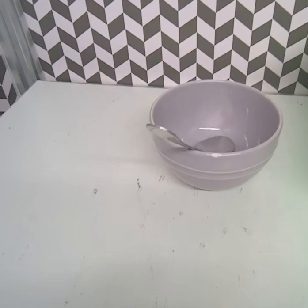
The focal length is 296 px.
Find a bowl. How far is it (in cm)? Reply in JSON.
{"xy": [215, 169], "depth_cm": 25.0}
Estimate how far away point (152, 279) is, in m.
0.218
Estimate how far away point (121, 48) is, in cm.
44.3
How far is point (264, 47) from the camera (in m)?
0.418
